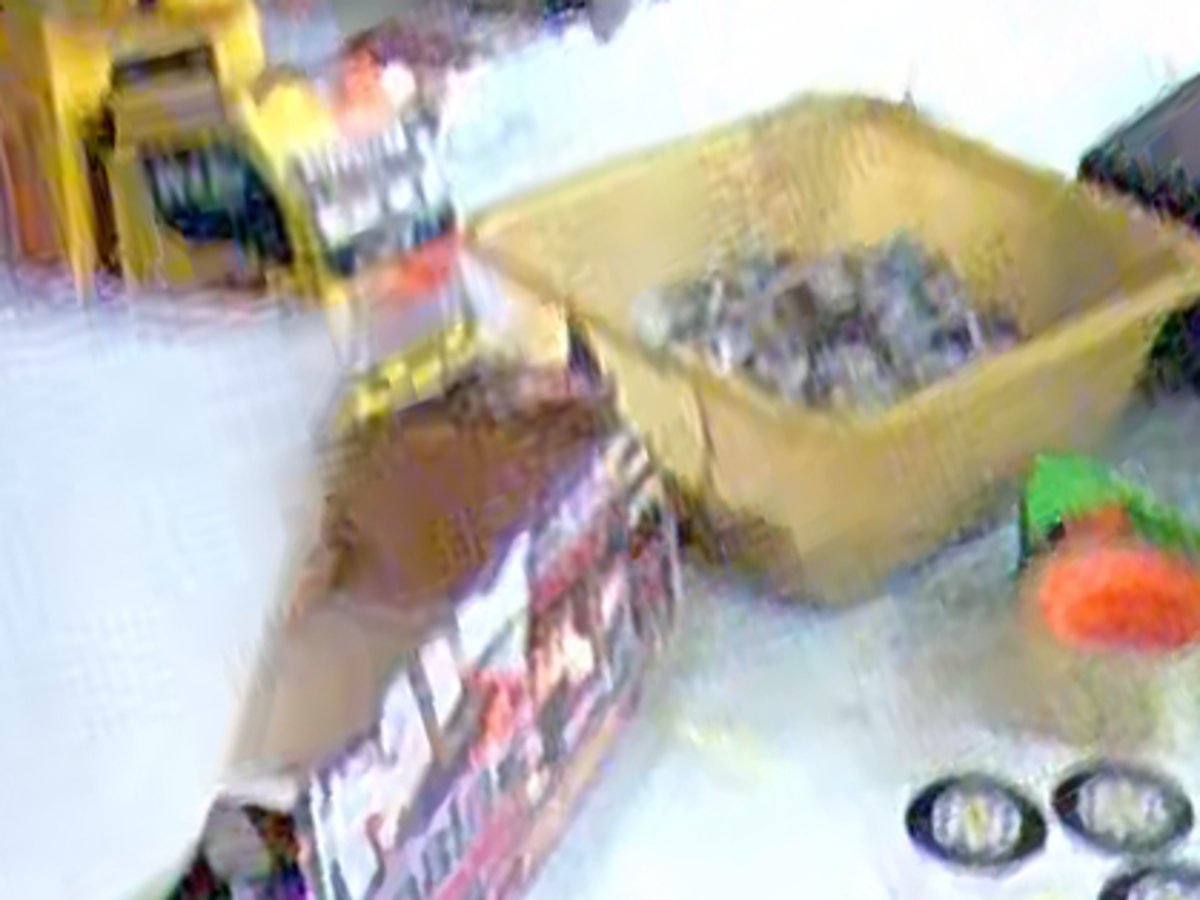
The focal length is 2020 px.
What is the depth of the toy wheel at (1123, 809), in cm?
82.3
